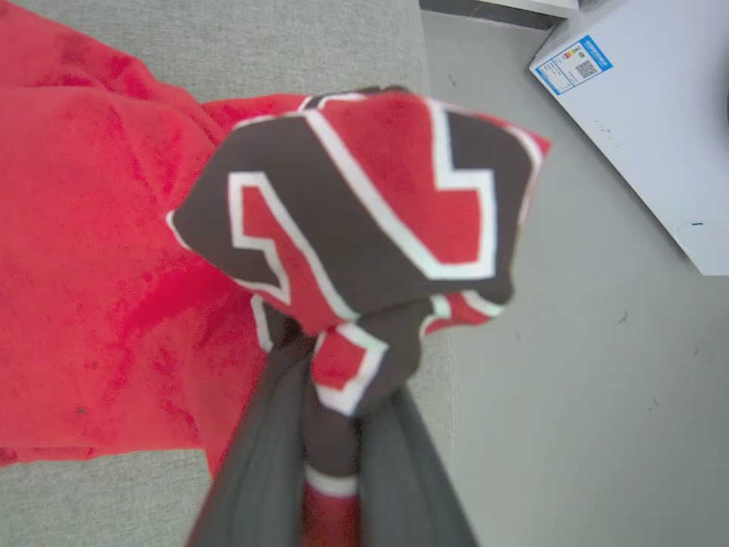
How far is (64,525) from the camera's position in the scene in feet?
0.475

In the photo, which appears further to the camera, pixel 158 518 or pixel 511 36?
pixel 511 36

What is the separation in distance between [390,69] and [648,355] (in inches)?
32.66

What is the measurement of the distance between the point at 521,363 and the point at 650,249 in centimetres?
38.8

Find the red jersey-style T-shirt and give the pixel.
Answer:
(31,267)

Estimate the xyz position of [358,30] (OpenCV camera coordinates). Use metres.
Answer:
(-0.003, -0.142, 0.214)

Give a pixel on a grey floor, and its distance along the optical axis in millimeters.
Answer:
(600, 380), 726 millimeters

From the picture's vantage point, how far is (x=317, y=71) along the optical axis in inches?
7.86

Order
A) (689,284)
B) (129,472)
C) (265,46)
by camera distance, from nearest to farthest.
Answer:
(129,472), (265,46), (689,284)

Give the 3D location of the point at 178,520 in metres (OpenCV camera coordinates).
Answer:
(-0.087, 0.117, 0.164)

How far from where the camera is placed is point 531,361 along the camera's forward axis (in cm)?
66.8

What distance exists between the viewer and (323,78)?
0.201m

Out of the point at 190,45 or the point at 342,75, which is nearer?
the point at 190,45

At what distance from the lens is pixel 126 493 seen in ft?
0.507

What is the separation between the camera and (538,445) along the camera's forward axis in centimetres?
67.0

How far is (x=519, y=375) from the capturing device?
0.657 meters

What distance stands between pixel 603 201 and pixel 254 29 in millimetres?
753

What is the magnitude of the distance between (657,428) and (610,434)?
134mm

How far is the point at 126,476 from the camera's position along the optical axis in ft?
0.506
